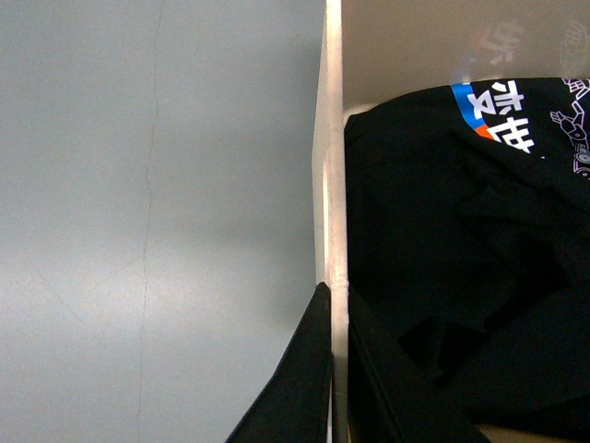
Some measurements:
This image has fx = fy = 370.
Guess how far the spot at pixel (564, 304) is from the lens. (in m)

0.242 m.

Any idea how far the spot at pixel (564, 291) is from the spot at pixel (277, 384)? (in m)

0.257 m.

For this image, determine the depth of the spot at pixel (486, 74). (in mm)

259 mm.

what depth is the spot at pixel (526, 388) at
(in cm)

23.5 cm.

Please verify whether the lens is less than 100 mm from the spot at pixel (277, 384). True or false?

True.

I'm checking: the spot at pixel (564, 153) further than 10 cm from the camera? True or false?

True.

